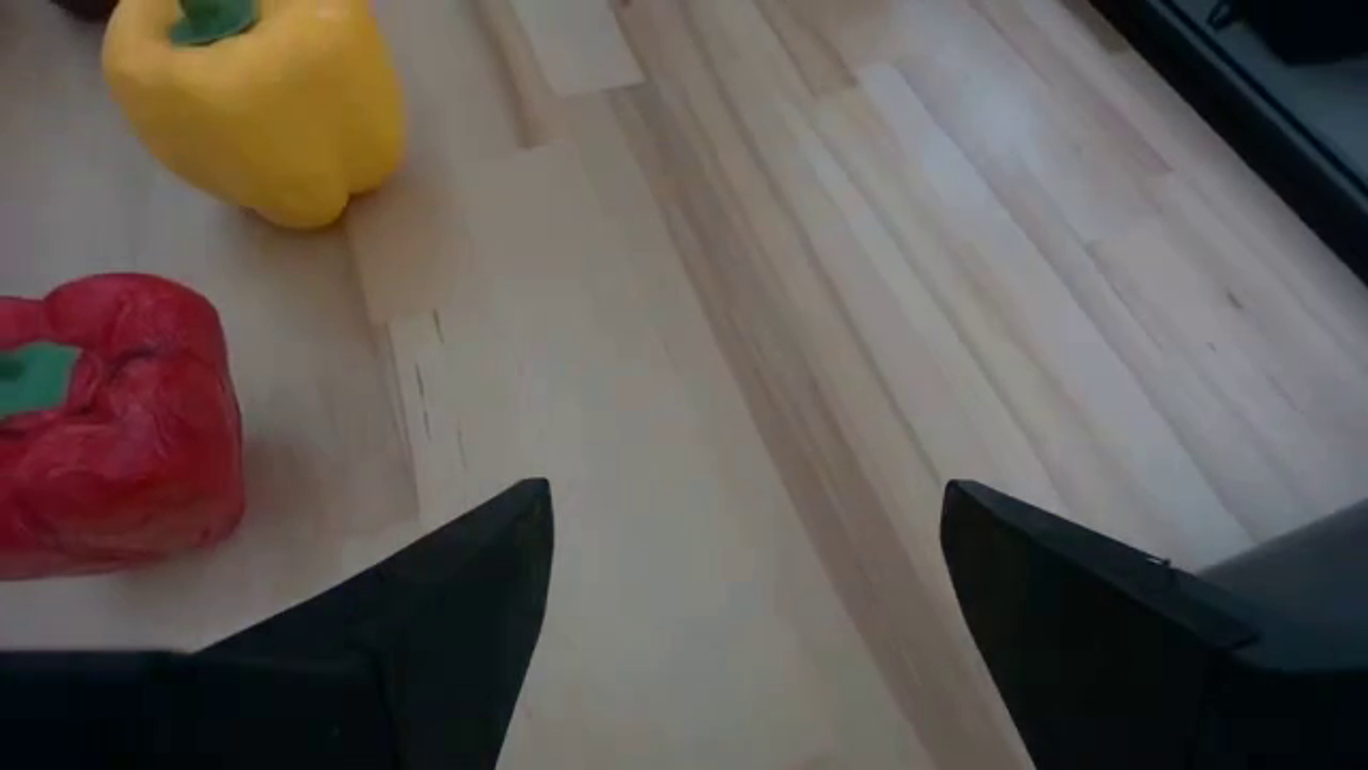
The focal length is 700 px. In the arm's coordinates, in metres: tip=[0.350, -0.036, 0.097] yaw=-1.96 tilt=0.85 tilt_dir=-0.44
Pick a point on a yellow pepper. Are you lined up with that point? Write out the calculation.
Yellow pepper: pixel (263, 101)
Where the gripper would land, going straight down: (704, 626)
Error right in the picture ≈ -0.132 m
Error up in the picture ≈ 0.133 m
Picture right, in the arm's axes = (cos(yaw), sin(yaw)) = (cos(-1.96), sin(-1.96)) = (-0.379, -0.925)
Picture up, in the arm's axes = (-sin(yaw), cos(yaw)) = (0.925, -0.379)
Move = error right × picture right + error up × picture up = -0.132 × (-0.379, -0.925) + 0.133 × (0.925, -0.379) = (0.173, 0.072) m
Goal = tip + move = (0.350, -0.036) + (0.173, 0.072) = (0.523, 0.036) m
Distance to move = √(0.173² + 0.072²) = 0.187 m
Lined up (within 0.02 m)? 0.187 ≥ 0.02, so no
